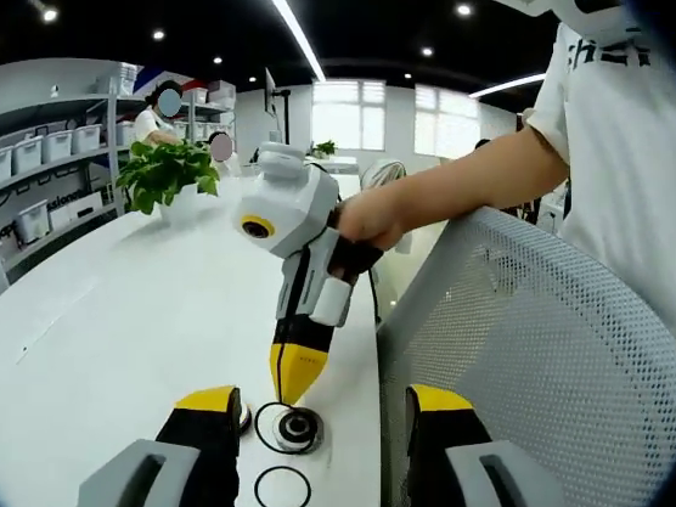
Measured from the camera, point (325, 221) is 18.8 cm away.
The range offset of point (428, 107) beyond point (496, 371) is 484.7 cm.
The scene depth at point (319, 445) is 16.8 cm.
From where the picture was taken, point (159, 455) is about 4.3 cm away.
Relative to the camera, point (458, 89) sits at a depth of 459.3 cm.
From the lens, point (300, 355) is about 15.9 cm away.
